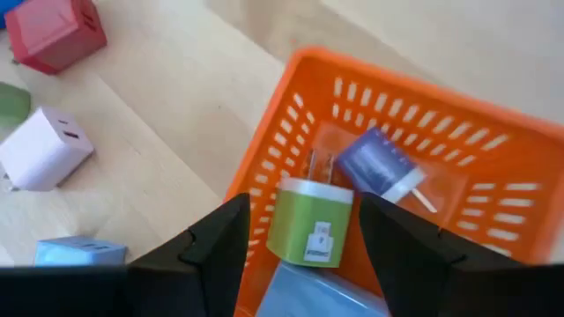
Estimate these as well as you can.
* **object width the green charger (millimeters):** 34
* **depth reading for the green charger (millimeters):** 125
* **depth of the orange tray (millimeters):** 138
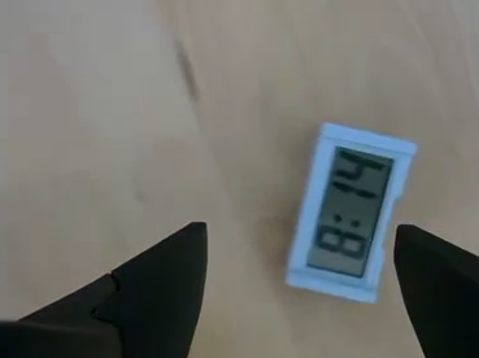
* **object width the grey number display (millimeters):** 35
* **depth reading for the grey number display (millimeters):** 166
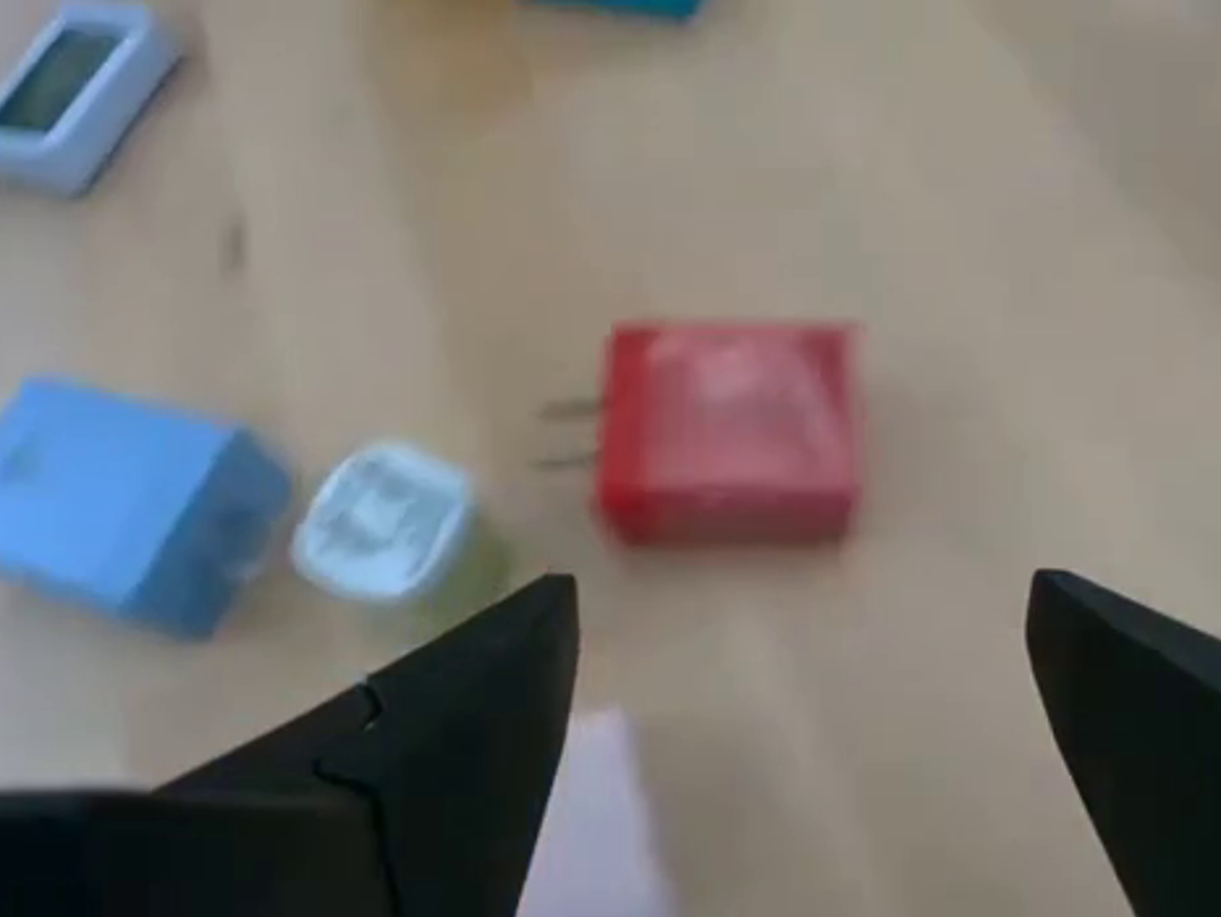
* **object width the red plug block (millimeters):** 55
* **depth reading for the red plug block (millimeters):** 181
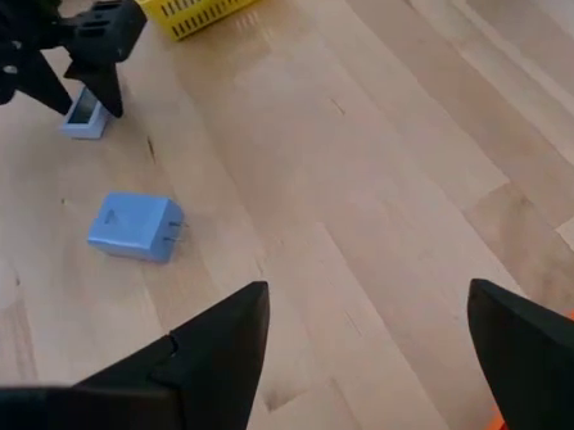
* **object width the lavender plug-like block (millimeters):** 62
* **depth reading for the lavender plug-like block (millimeters):** 311
